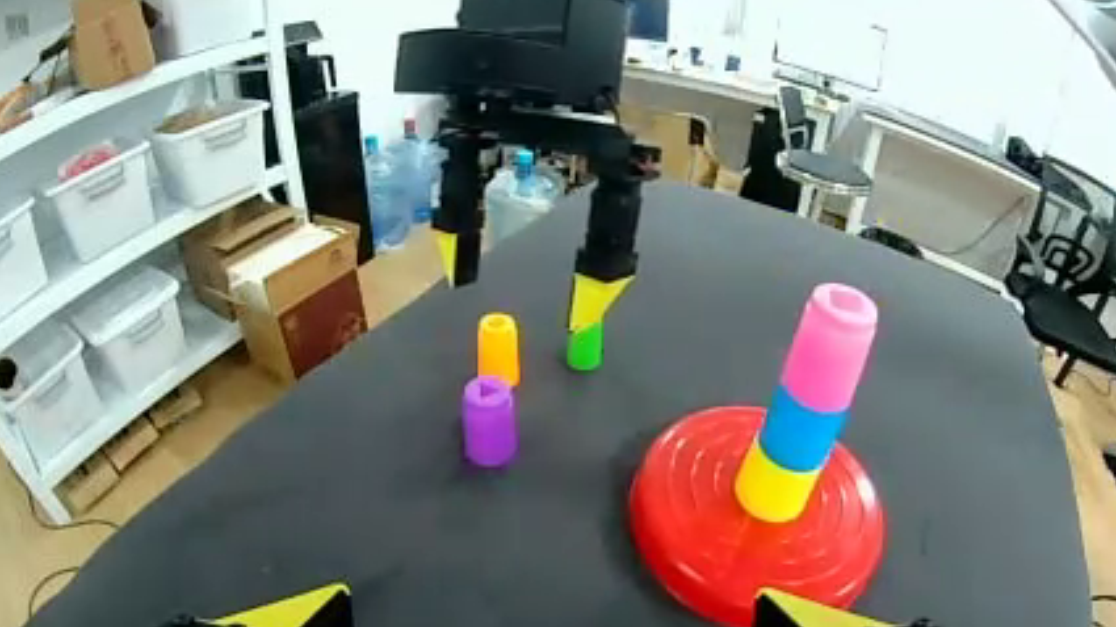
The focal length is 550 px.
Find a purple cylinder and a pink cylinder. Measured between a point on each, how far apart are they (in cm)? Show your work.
Purple cylinder: at (489, 400), depth ≈ 35.3 cm
Pink cylinder: at (828, 358), depth ≈ 25.4 cm
Offset across the image ≈ 18.2 cm
Depth offset = 35.3 - 25.4 = 9.9 cm
Total distance = √(offset across the image² + depth offset²) = √(18.2² + 9.9²) = 20.7 cm
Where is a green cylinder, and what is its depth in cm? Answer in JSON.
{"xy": [581, 344], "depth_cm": 45.3}
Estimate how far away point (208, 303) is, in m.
1.46
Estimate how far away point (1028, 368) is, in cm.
53.5
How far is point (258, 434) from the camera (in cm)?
38.7
